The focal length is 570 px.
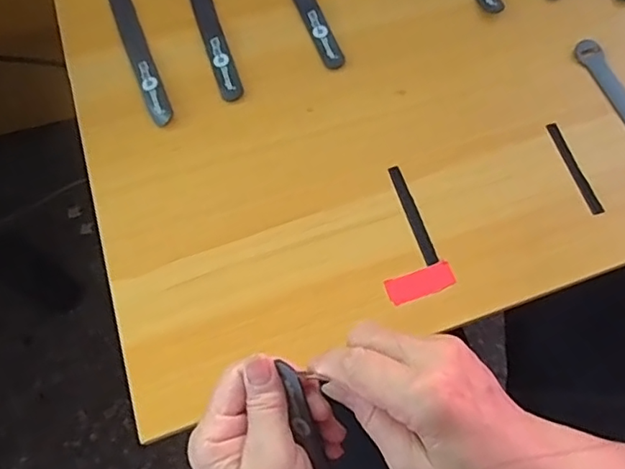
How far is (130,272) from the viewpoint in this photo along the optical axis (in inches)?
16.08

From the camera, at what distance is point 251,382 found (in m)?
0.32

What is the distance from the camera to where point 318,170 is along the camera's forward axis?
44.8 cm

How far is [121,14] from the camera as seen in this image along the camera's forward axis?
508 mm

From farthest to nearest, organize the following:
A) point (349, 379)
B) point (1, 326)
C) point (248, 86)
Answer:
point (1, 326), point (248, 86), point (349, 379)

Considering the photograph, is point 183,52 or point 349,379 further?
point 183,52

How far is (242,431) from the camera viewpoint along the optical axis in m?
0.31

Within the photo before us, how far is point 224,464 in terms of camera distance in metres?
0.30

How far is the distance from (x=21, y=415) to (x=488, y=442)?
2.798 feet

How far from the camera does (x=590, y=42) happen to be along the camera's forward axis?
19.11 inches

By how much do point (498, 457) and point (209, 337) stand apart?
20.2 centimetres

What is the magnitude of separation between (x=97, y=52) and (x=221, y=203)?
0.19 m

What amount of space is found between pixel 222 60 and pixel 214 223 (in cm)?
15.3

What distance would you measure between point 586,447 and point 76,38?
0.49 metres

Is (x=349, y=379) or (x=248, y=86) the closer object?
(x=349, y=379)

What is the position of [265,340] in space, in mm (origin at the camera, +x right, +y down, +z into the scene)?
(-31, 71, 396)

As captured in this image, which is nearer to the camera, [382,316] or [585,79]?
[382,316]

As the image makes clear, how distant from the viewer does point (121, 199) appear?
429mm

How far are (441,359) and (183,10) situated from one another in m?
0.39

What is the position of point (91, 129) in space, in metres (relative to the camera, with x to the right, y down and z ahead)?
(-0.176, -0.085, 0.460)

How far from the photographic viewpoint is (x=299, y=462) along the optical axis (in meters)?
0.30

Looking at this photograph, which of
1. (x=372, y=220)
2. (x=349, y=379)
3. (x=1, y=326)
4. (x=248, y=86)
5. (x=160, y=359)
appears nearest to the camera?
(x=349, y=379)

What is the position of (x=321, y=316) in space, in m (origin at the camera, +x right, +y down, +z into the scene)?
(0.007, 0.056, 0.404)
